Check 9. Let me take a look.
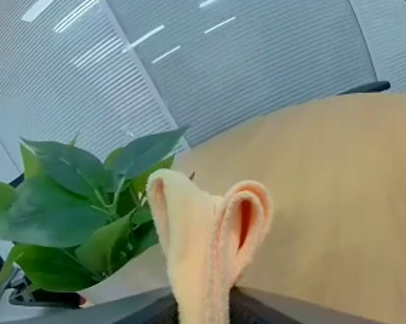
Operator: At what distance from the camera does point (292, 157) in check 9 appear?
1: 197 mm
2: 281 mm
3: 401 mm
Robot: 3
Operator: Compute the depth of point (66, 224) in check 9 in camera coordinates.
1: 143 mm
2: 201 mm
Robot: 1
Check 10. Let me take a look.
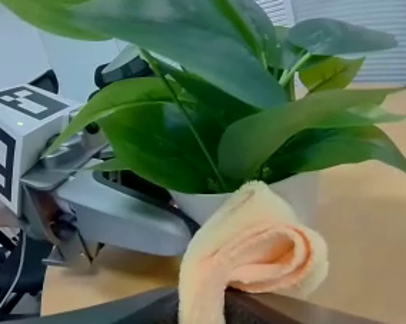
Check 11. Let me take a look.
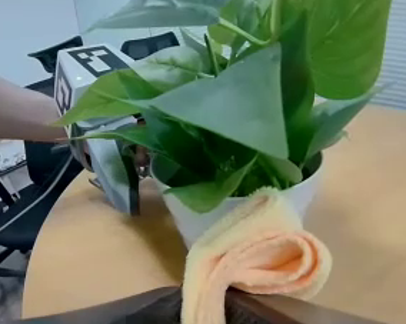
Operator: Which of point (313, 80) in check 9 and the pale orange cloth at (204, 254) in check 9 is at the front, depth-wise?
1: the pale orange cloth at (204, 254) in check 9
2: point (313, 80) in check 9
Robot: 1
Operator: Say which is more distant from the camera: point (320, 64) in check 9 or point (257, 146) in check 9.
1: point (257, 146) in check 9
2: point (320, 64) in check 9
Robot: 2
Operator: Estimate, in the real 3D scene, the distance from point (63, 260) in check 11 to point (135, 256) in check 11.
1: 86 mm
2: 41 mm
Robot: 1
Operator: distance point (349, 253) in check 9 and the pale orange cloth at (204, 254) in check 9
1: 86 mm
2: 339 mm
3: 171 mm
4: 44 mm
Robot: 3
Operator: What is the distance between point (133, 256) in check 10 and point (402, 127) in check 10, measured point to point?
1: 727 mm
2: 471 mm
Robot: 2
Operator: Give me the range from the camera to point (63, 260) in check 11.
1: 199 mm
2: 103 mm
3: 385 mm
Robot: 1
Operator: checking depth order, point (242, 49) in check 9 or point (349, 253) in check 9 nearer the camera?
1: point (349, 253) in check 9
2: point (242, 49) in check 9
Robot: 1
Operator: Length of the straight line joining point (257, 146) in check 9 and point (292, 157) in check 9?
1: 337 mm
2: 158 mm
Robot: 2
